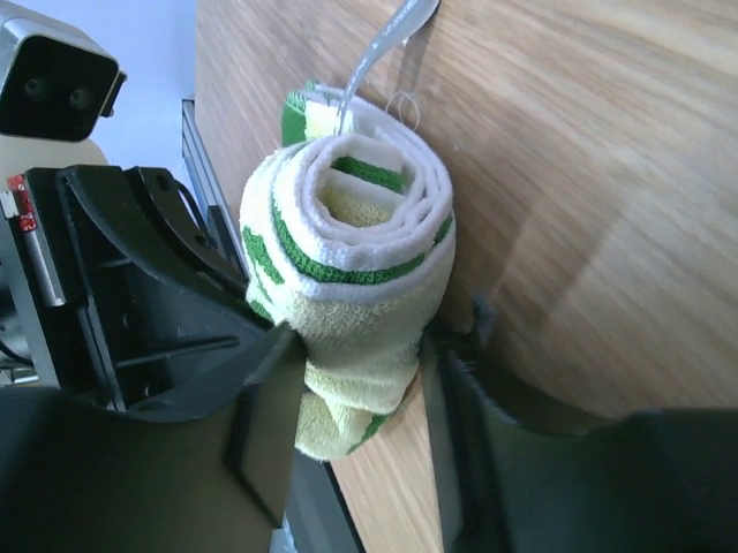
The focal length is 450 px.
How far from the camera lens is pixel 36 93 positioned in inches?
6.70

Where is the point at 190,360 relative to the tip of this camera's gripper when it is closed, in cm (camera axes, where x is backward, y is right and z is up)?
(-3.3, -7.0, -1.6)

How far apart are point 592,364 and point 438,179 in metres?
0.060

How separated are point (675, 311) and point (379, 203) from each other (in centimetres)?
6.8

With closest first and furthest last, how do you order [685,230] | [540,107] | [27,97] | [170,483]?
[170,483] → [685,230] → [540,107] → [27,97]

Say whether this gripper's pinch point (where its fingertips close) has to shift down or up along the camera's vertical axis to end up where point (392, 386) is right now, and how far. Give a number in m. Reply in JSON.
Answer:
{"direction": "down", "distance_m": 0.018}

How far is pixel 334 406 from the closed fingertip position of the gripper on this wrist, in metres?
0.031

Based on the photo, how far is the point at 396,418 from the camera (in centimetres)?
18.0

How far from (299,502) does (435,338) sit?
230 millimetres

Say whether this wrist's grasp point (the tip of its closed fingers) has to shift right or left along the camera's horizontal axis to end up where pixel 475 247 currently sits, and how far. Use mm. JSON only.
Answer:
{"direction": "right", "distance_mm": 33}

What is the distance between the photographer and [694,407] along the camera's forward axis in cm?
8.2

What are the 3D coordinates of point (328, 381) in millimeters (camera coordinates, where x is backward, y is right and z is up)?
(-147, -14, -34)

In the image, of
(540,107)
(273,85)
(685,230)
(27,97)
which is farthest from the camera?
(273,85)

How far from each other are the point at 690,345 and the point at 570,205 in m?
0.037

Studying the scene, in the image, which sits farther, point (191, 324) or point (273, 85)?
point (273, 85)

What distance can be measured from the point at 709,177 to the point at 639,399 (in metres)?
0.045

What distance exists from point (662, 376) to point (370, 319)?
63mm

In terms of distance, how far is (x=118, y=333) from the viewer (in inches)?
6.85

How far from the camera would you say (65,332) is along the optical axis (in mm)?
171

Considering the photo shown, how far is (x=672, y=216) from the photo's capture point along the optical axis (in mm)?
82

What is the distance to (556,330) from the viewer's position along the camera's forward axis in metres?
0.107

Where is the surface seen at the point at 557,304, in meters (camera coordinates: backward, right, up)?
(-0.106, 0.044, -0.007)

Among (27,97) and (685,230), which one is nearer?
(685,230)

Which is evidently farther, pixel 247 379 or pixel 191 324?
pixel 191 324

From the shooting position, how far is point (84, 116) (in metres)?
0.191

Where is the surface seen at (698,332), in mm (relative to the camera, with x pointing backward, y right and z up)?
(-80, 59, -10)

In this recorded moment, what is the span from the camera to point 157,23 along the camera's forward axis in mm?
492
